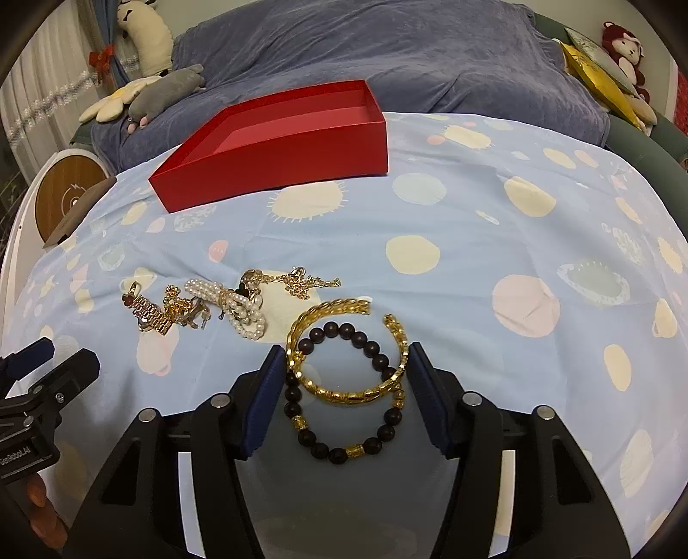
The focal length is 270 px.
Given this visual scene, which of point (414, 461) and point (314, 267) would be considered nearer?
point (414, 461)

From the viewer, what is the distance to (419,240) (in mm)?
170

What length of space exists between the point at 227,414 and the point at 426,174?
0.763 ft

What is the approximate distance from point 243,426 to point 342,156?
205 mm

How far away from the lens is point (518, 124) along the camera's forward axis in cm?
30.3

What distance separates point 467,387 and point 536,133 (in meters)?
0.408

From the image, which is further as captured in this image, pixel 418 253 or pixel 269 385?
pixel 418 253

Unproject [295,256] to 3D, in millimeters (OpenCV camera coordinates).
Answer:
(-32, -15, 172)

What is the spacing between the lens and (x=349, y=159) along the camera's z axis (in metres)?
0.209

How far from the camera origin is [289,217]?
0.198 metres

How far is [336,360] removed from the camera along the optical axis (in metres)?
0.126

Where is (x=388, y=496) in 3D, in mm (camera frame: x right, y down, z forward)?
(19, 91, 83)

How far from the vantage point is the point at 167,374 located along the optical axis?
127 millimetres

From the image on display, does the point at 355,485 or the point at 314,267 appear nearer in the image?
the point at 355,485

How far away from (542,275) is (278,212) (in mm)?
202

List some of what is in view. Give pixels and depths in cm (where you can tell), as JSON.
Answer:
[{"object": "gold bangle", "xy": [344, 344]}, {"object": "dark bead bracelet", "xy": [344, 430]}, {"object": "spotted blue sheet", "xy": [473, 206], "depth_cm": 18.7}, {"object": "red box", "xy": [275, 142], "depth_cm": 19.3}, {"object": "pearl strand", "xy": [232, 305]}, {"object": "fine gold chain", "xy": [300, 282]}]

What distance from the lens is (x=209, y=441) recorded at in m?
0.055

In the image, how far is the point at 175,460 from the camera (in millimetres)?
56
